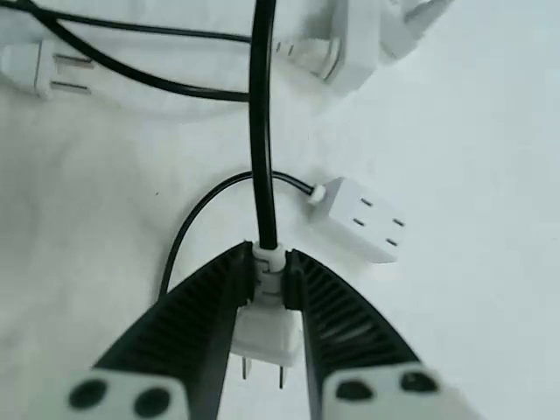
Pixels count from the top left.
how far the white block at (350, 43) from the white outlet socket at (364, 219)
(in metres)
The distance is about 0.096 m.

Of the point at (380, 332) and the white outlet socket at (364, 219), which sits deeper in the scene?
The white outlet socket at (364, 219) is deeper.

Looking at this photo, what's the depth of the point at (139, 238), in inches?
The depth is 7.1 in.

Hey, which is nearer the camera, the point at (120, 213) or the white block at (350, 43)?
The point at (120, 213).

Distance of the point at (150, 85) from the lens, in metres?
Its depth is about 0.189 m.

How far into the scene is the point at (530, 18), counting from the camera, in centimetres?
Close to 32.6 cm.

